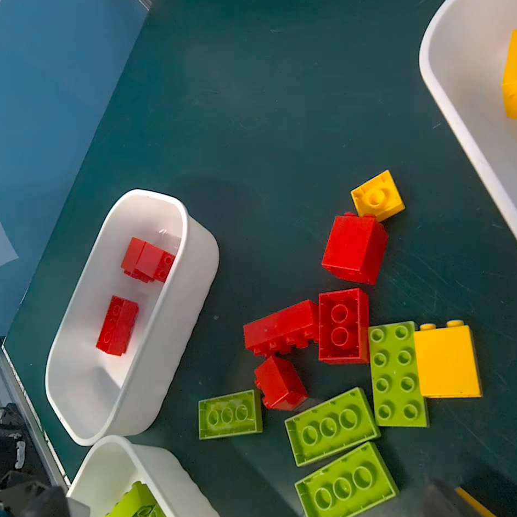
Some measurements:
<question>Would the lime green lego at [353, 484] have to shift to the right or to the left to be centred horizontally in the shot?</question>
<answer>Left.</answer>
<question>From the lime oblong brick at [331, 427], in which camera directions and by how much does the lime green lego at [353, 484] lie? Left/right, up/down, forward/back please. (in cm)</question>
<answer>Right by 0.9 centimeters; down by 2.9 centimeters; back by 2.1 centimeters.</answer>
